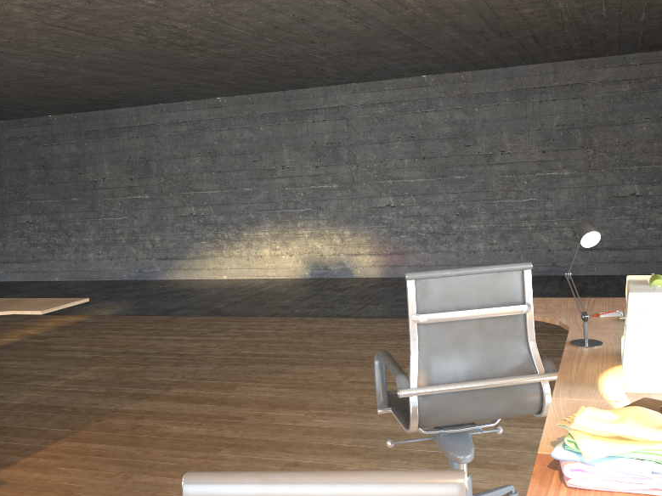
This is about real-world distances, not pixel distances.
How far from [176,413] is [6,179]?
352 inches

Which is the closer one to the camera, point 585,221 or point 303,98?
point 585,221

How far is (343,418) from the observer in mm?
4229

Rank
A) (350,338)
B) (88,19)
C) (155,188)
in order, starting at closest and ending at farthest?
1. (88,19)
2. (350,338)
3. (155,188)

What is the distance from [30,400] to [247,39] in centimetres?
323

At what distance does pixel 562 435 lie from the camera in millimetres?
1728

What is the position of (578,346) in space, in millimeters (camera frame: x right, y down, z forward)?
(812, 320, 2490)

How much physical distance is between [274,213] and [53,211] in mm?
3840

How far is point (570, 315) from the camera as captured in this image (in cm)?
299

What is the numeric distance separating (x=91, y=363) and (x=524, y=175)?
5667 mm

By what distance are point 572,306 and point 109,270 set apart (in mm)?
9481

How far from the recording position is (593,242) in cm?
245

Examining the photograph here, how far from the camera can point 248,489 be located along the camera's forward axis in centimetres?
130

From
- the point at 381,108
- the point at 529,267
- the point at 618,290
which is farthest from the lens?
the point at 381,108

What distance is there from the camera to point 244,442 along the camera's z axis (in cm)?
396

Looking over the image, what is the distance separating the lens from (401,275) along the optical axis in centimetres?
992

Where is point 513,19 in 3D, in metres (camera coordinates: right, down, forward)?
(1.50, -1.87, 6.03)

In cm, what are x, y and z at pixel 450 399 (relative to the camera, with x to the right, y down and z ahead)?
(40, 50, 253)

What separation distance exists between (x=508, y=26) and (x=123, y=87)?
4647 millimetres

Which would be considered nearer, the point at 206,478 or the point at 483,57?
the point at 206,478

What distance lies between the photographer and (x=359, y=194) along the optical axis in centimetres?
999

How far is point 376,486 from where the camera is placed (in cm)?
127

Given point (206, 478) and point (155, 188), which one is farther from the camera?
point (155, 188)
